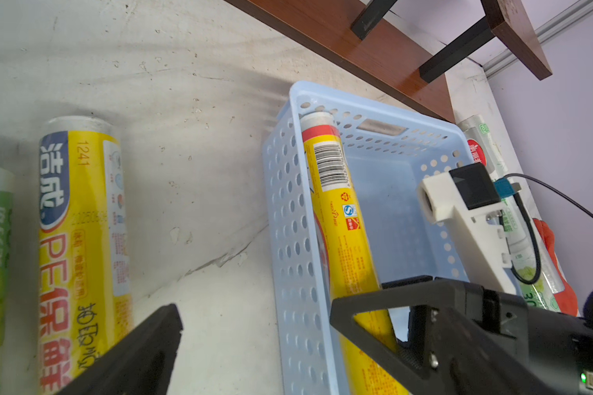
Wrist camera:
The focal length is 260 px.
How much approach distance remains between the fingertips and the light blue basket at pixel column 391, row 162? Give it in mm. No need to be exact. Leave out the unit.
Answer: 270
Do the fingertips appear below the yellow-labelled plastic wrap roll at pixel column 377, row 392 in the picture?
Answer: no
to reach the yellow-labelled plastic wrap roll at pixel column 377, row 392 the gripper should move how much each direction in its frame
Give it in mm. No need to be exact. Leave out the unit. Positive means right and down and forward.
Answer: [39, 89, 21]
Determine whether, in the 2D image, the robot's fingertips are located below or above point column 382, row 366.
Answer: above
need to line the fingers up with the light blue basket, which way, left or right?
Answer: right
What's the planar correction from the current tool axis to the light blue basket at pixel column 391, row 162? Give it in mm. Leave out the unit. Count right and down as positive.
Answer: [111, 64]
